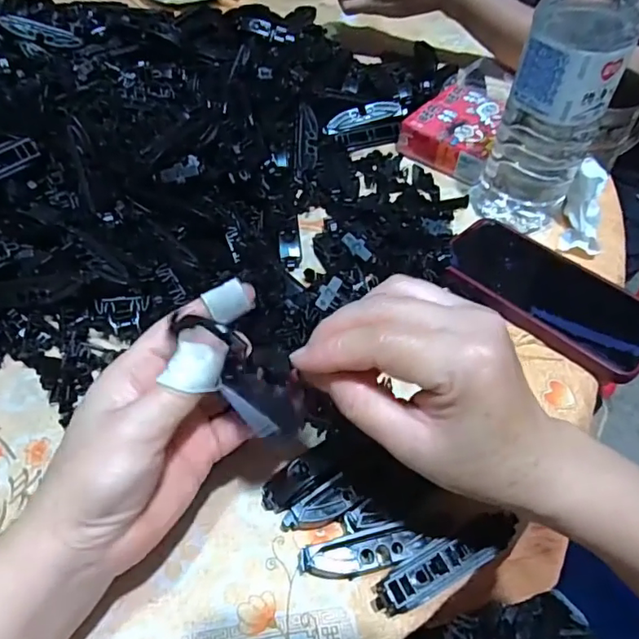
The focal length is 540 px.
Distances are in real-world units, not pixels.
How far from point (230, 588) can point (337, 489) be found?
7.2cm

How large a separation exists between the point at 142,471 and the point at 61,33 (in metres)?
0.497

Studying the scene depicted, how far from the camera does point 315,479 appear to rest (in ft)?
0.959

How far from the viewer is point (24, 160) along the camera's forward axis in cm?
37.9

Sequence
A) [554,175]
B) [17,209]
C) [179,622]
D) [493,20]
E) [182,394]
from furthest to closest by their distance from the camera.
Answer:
[493,20] > [554,175] > [17,209] > [179,622] > [182,394]

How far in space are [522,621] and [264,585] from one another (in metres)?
0.814

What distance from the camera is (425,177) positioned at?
19.39 inches

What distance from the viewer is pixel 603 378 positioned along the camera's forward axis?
35.3 centimetres

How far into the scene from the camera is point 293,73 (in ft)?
1.783

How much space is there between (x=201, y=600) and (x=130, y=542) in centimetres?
6.1

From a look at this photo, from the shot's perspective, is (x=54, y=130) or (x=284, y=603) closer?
(x=284, y=603)

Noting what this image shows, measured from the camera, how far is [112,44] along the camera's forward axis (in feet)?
1.751

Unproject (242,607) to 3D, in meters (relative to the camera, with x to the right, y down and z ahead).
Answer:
(-0.038, 0.141, 0.263)

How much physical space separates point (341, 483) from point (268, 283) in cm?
14.6

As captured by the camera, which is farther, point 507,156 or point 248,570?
point 507,156

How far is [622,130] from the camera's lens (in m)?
0.439

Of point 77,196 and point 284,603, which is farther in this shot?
point 77,196

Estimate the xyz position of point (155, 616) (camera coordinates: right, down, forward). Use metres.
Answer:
(-0.079, 0.144, 0.260)

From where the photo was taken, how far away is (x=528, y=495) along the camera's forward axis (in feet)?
0.701

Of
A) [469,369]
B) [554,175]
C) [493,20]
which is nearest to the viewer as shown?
[469,369]

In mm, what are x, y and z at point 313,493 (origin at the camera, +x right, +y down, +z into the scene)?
(-3, 93, 286)

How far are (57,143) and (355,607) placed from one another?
1.209ft

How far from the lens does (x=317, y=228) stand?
450mm
